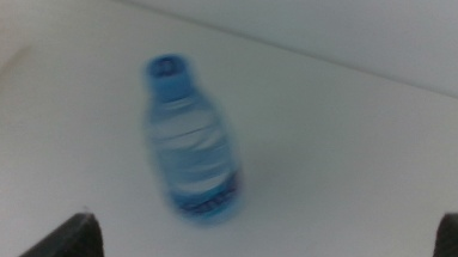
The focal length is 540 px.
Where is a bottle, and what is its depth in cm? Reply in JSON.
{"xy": [189, 141], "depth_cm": 37.1}
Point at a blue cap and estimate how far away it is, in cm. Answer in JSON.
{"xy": [169, 75], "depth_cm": 34.3}
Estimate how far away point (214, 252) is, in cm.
43.6
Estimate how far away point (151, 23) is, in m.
0.65
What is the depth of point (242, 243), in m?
0.44
